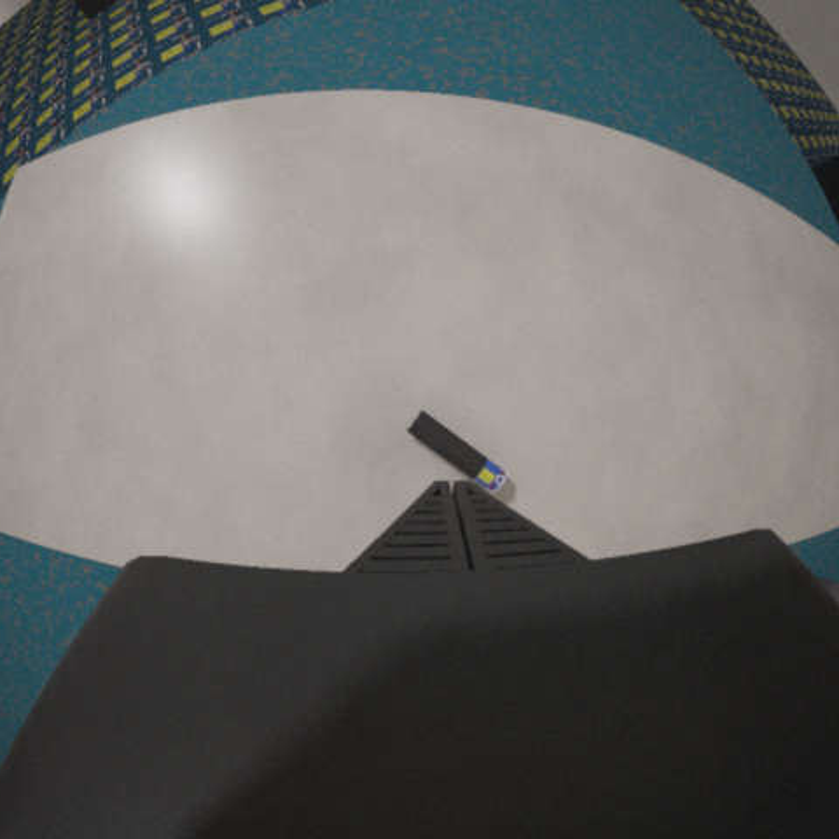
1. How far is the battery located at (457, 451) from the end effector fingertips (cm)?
The gap is 5.3 centimetres.
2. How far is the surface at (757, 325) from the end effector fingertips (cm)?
The gap is 23.1 centimetres.
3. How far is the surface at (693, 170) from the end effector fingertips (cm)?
The gap is 25.6 centimetres.
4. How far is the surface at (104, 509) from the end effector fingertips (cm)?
The gap is 17.2 centimetres.
